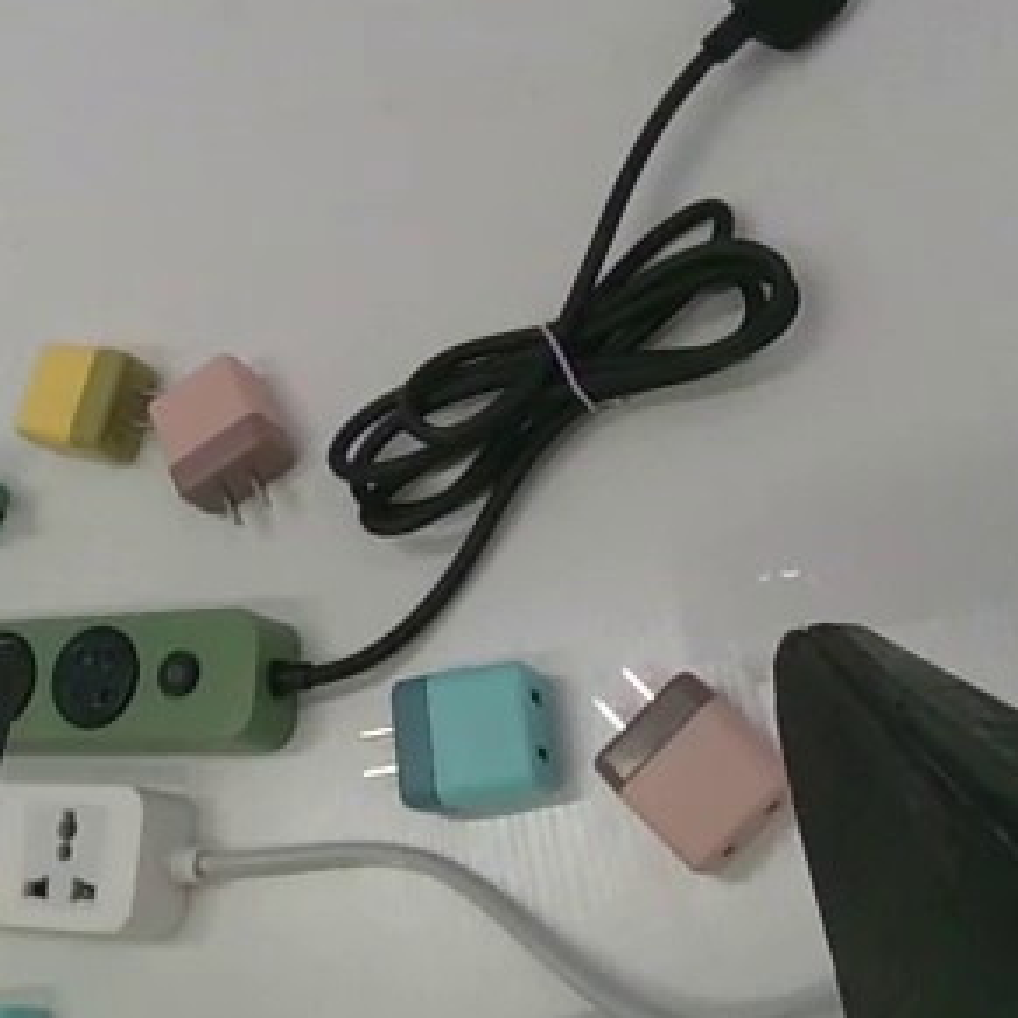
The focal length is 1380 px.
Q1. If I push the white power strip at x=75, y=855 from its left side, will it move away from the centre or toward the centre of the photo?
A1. Toward the centre

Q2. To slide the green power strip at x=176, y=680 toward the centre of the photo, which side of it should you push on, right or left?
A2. Left

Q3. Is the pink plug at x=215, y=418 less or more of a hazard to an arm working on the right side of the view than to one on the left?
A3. Less

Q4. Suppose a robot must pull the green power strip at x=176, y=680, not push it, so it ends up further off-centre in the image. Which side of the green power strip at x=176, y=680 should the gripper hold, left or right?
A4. Left

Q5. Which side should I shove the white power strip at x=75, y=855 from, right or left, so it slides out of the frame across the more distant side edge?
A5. Left

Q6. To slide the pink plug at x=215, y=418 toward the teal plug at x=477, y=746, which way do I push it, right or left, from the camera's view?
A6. Right

